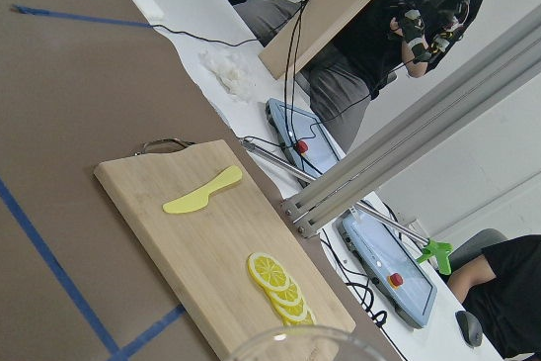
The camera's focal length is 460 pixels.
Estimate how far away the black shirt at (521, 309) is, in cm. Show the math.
Real size ≈ 41.1 cm
Endpoints: (521, 237), (521, 353)
Size in pixels = 353 - 237 = 116 px
Distance from the camera = focal length * real size / size in pixels = 460 * 41.1 / 116 = 163.0 cm
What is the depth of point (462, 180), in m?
2.40
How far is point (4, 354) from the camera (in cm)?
32.5
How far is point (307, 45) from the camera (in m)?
1.26
